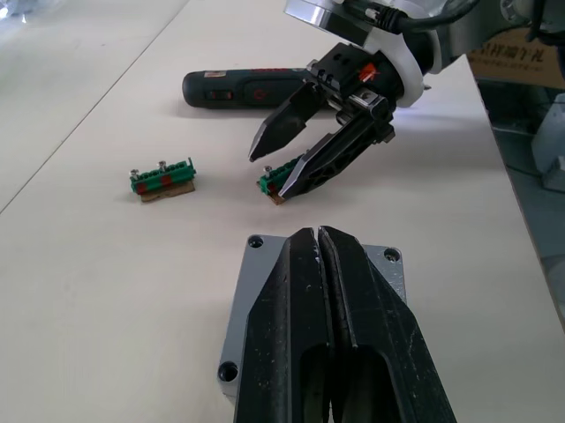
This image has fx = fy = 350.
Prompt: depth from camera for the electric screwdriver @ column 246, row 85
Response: 31.4 cm.

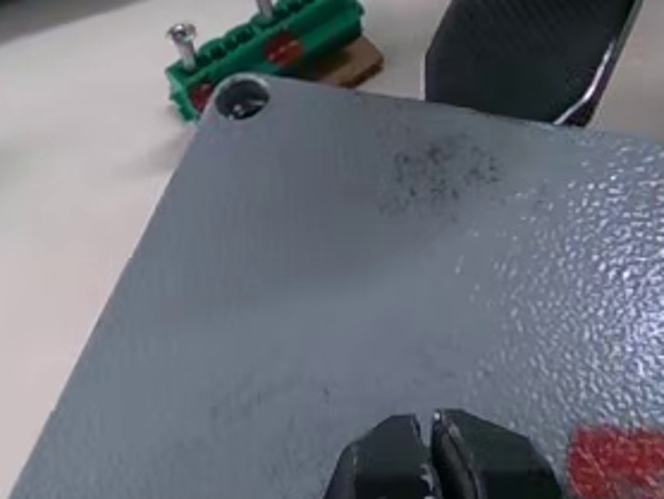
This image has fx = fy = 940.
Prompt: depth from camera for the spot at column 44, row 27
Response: 25.2 cm.

